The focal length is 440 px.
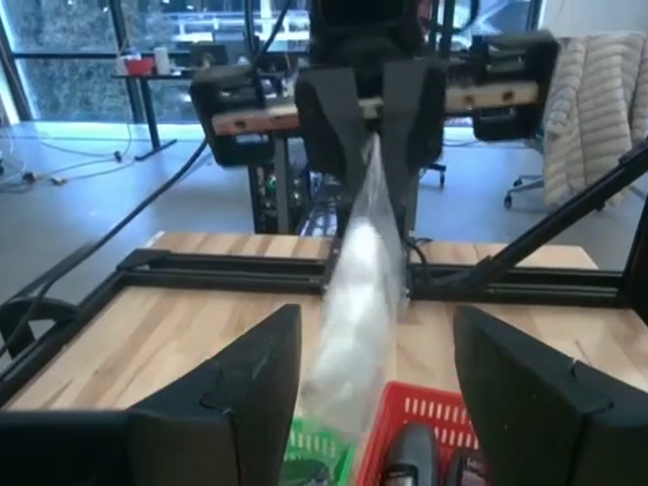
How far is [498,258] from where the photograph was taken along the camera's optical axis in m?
0.566

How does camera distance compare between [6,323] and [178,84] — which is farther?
[178,84]

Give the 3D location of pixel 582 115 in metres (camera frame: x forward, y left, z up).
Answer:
(2.539, -1.552, 0.765)

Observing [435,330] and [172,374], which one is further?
[435,330]

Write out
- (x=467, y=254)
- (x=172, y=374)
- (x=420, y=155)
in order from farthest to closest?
(x=467, y=254)
(x=172, y=374)
(x=420, y=155)

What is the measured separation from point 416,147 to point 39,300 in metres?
0.537

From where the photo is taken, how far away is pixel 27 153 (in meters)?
4.473

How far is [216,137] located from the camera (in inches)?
9.67

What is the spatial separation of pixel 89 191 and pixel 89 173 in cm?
46.7

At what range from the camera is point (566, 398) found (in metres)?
0.061

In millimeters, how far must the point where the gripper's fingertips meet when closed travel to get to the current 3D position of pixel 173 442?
74

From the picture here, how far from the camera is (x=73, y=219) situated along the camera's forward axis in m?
3.159

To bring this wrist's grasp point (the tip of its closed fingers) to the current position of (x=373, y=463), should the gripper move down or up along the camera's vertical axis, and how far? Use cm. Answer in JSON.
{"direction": "down", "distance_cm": 14.9}

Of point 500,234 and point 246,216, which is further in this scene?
point 246,216

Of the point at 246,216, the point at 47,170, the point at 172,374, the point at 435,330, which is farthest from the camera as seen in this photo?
the point at 47,170

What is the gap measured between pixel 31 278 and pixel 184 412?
286.3 centimetres

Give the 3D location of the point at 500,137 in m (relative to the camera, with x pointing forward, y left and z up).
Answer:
(0.240, -0.099, 0.059)

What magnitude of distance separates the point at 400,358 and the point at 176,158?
14.164 ft

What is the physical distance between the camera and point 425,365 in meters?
0.490

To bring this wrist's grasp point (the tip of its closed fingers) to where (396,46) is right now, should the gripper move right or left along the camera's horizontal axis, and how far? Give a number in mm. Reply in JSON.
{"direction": "right", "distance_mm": 21}

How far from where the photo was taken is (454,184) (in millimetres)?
3483

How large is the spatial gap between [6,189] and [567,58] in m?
4.363

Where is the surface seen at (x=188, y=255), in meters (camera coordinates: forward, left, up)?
(0.714, 0.217, -0.021)

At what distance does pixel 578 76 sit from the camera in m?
2.501

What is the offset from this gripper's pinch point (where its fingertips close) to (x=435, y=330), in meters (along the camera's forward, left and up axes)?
(0.439, -0.127, -0.090)

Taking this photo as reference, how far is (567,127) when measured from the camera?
2.584m

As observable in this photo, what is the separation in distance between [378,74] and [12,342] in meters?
0.582
